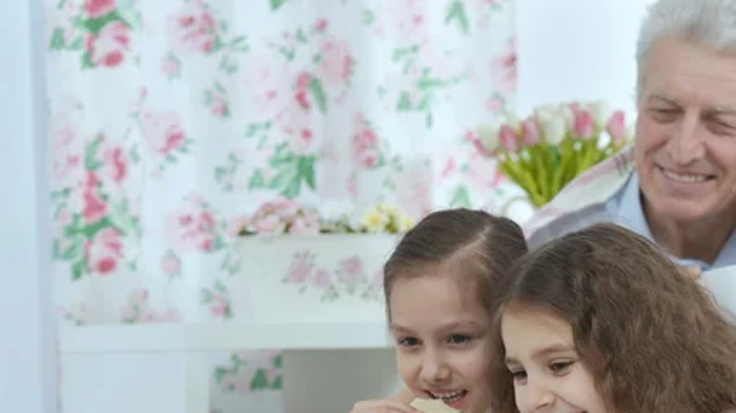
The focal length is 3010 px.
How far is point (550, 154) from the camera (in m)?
4.112
